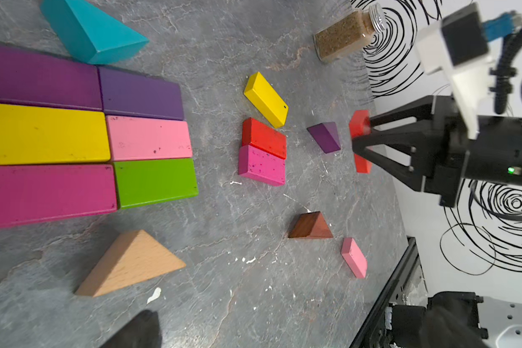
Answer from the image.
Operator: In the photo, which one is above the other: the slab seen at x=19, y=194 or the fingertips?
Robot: The slab seen at x=19, y=194.
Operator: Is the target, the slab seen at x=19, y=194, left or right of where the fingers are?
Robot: Left.
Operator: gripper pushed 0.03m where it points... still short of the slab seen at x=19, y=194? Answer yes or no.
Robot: Yes.
